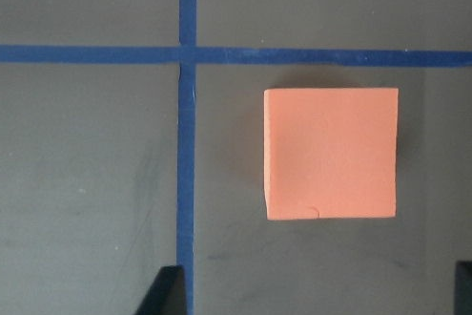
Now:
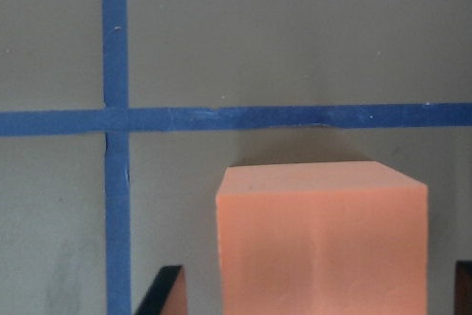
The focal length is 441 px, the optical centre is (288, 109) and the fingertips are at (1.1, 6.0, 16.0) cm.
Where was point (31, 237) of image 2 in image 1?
[126, 135]
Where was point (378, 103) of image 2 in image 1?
[371, 49]
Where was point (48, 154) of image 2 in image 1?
[139, 77]
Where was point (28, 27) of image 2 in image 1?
out of view
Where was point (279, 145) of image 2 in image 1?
[300, 76]
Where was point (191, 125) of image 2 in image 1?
[239, 60]
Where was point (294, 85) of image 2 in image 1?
[312, 34]
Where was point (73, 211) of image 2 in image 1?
[156, 118]
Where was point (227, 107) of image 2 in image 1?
[265, 48]
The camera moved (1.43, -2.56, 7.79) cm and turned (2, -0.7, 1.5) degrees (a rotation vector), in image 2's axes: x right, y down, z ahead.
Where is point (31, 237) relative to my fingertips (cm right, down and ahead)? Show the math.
Match in image 1: (126, 135)
Lens distortion: small
Corrected for the turn = (126, 135) rotated by (-2, 0.7, -1.5) degrees = (133, 154)
Shift in x = 133 - 31 = 102 px
Pixels from centre = 133 - 288 = -155 px
Depth = (focal length * move right - pixels from centre * move ahead) / shift = (441 * 1.43 - (-155) * 7.79) / 102 = (630.63 - (-1207.45)) / 102 = 1838.08 / 102 = 18.0 cm
Right of the camera = (x - centre x) * depth / focal length = (31 - 288) * 18.0 / 441 = -10.5 cm
Down from the camera = (y - centre y) * depth / focal length = (237 - 109) * 18.0 / 441 = 5.2 cm
Offset = (right, down, depth) - fingertips = (-10.5, 5.2, 18.0) - (1.1, 6.0, 16.0) = (-11.6, -0.8, 2.0) cm
Between the fingers? no
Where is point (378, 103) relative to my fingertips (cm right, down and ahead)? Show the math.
Match in image 1: (371, 49)
Lens distortion: small
Corrected for the turn = (371, 49) rotated by (-2, 0.7, -1.5) degrees = (375, 62)
Shift in y = 62 - 103 = -41 px
Pixels from centre = 62 - 109 = -47 px
Depth = (focal length * move down - pixels from centre * move ahead) / shift = (441 * (-2.56) - (-47) * 7.79) / (-41) = (-1128.96 - (-366.13)) / (-41) = -762.83 / (-41) = 18.6 cm
Right of the camera = (x - centre x) * depth / focal length = (378 - 288) * 18.6 / 441 = 3.8 cm
Down from the camera = (y - centre y) * depth / focal length = (103 - 109) * 18.6 / 441 = -0.3 cm
Offset = (right, down, depth) - fingertips = (3.8, -0.3, 18.6) - (1.1, 6.0, 16.0) = (2.7, -6.3, 2.6) cm
Between the fingers? no
